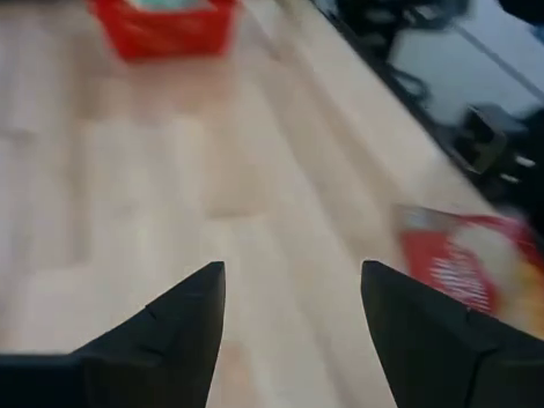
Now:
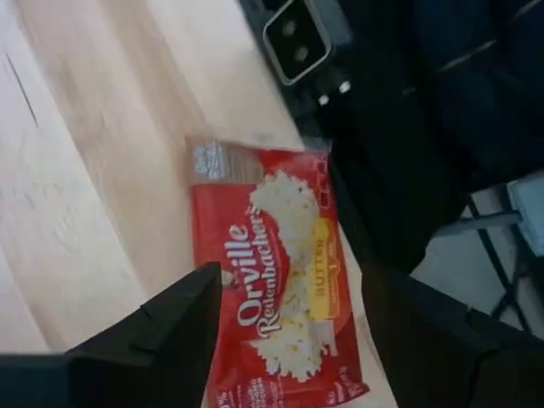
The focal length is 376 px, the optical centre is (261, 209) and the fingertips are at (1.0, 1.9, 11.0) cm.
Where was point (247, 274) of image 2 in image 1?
[457, 292]
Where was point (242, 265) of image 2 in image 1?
[451, 285]
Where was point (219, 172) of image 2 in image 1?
[422, 224]
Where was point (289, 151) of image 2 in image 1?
[485, 216]
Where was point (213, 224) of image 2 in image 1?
[420, 256]
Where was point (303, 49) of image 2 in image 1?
[482, 145]
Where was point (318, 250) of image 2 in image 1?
[527, 285]
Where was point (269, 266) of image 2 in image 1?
[475, 289]
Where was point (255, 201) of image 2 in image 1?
[456, 244]
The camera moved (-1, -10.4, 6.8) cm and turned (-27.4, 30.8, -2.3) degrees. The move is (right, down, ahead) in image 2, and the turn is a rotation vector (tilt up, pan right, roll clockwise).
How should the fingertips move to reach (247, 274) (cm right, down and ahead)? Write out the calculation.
In image 1: (457, 292)
Lens distortion: small
Without the rotation = (457, 292) rotated by (27.4, -30.8, 2.3) degrees = (237, 108)
Shift in y = 108 − 274 = -166 px
Pixels from centre = 108 − 209 = -101 px
Depth = (focal length × move down − pixels from centre × move ahead) ÷ shift = (376 × (-10.4) − (-101) × 6.8) ÷ (-166) = (-3910.4 − (-686.8)) ÷ (-166) = -3223.6 ÷ (-166) = 19.4 cm
Right of the camera = (x − centre x) × depth ÷ focal length = (247 − 261) × 19.4 ÷ 376 = -0.7 cm
Down from the camera = (y − centre y) × depth ÷ focal length = (274 − 209) × 19.4 ÷ 376 = 3.4 cm
From the fingertips = (right, down, depth) − fingertips = (-0.7, 3.4, 19.4) − (1.0, 1.9, 11.0) = (-1.7, 1.5, 8.4) cm
Between the fingers? no
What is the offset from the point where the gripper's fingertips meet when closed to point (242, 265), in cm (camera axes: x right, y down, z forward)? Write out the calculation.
In image 1: (451, 285)
Lens distortion: small
Without the rotation = (451, 285) rotated by (27.4, -30.8, 2.3) degrees = (233, 102)
Shift in y = 102 − 265 = -163 px
Pixels from centre = 102 − 209 = -107 px
Depth = (focal length × move down − pixels from centre × move ahead) ÷ shift = (376 × (-10.4) − (-107) × 6.8) ÷ (-163) = (-3910.4 − (-727.6)) ÷ (-163) = -3182.8 ÷ (-163) = 19.5 cm
Right of the camera = (x − centre x) × depth ÷ focal length = (242 − 261) × 19.5 ÷ 376 = -1.0 cm
Down from the camera = (y − centre y) × depth ÷ focal length = (265 − 209) × 19.5 ÷ 376 = 2.9 cm
From the fingertips = (right, down, depth) − fingertips = (-1.0, 2.9, 19.5) − (1.0, 1.9, 11.0) = (-2.0, 1.0, 8.5) cm
Between the fingers? no
